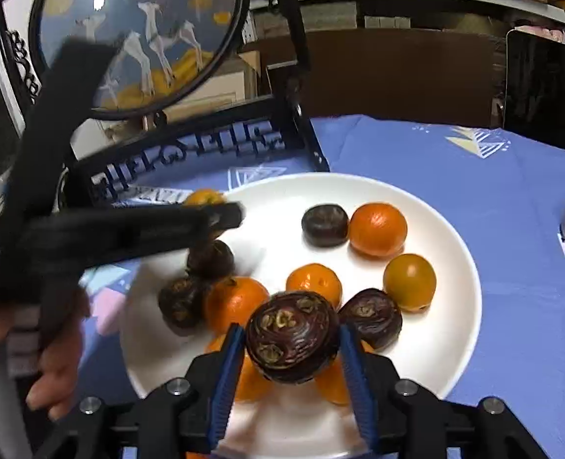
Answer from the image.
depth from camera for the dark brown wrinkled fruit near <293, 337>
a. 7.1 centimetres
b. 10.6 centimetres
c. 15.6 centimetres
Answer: b
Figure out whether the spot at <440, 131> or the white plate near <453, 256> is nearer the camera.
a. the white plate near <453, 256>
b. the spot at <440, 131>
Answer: a
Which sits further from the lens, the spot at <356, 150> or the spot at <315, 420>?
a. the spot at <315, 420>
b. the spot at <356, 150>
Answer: b
